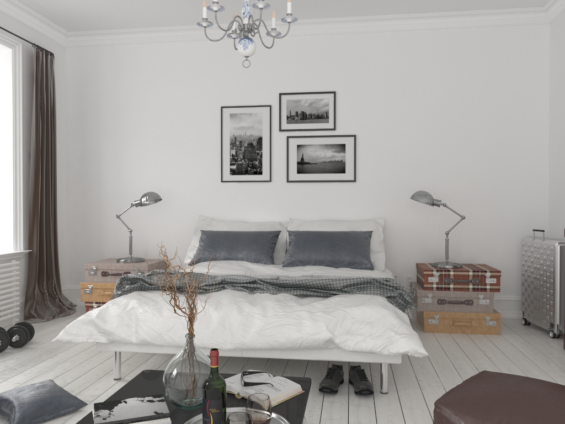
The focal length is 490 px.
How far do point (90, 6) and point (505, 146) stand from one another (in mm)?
4276

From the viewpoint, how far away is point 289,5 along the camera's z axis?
2.78 meters

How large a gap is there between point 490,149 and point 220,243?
9.25 feet

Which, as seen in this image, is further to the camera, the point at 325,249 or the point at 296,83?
the point at 296,83

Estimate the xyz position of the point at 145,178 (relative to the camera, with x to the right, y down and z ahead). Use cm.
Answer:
(-151, -37, 538)

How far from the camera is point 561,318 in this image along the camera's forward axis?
404 cm

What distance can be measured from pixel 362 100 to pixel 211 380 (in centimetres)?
395

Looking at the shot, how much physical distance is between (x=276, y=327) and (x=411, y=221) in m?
2.63

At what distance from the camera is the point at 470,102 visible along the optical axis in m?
4.90

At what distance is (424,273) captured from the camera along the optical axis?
14.1 ft

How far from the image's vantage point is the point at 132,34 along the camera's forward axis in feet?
17.5

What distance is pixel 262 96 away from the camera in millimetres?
5193

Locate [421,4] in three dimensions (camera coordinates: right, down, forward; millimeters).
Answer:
(1327, -1974, 4662)

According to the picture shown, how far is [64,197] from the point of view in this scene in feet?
18.0

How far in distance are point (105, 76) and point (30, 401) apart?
3.90 meters

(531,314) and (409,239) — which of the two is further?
(409,239)

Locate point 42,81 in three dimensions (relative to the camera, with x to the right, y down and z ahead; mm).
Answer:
(-2415, -1306, 4918)

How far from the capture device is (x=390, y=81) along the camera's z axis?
501 cm

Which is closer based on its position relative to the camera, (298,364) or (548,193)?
(298,364)

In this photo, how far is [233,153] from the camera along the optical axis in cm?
523

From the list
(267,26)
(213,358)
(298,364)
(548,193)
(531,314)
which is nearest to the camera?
(213,358)

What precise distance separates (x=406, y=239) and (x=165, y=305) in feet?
9.26

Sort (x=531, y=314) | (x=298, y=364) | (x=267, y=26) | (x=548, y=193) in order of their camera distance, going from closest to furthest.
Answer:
(x=298, y=364) < (x=531, y=314) < (x=548, y=193) < (x=267, y=26)
